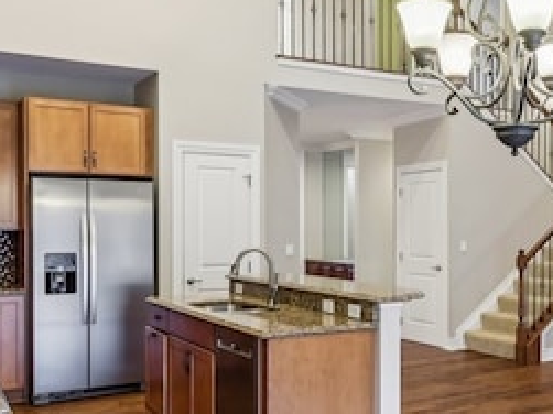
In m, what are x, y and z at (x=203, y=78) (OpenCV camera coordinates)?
(-0.58, -1.10, 6.30)

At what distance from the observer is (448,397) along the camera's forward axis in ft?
17.9

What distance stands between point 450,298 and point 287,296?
3.66 meters

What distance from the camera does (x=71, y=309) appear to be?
233 inches

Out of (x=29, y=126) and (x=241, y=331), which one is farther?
(x=29, y=126)

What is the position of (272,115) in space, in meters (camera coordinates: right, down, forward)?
(0.00, -0.86, 6.82)

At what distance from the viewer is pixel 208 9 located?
6334 mm

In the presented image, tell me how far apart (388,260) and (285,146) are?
9.84 ft

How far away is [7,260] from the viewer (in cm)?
647

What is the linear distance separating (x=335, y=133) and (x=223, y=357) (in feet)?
19.4

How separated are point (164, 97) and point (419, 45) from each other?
336cm

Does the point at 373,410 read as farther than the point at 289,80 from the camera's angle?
No

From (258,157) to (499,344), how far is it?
312 centimetres

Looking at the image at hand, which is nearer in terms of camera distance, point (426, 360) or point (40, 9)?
point (40, 9)

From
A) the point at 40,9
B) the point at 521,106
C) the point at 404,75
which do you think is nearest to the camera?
the point at 521,106

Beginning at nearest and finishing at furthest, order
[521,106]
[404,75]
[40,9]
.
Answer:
[521,106] < [40,9] < [404,75]

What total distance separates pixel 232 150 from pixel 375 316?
10.2 feet

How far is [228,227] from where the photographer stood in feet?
21.0

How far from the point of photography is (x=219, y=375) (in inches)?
153

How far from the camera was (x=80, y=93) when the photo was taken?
675cm

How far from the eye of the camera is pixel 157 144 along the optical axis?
619 centimetres

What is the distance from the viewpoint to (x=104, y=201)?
6019mm

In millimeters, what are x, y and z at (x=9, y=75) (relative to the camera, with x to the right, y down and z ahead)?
(-2149, -1082, 6460)
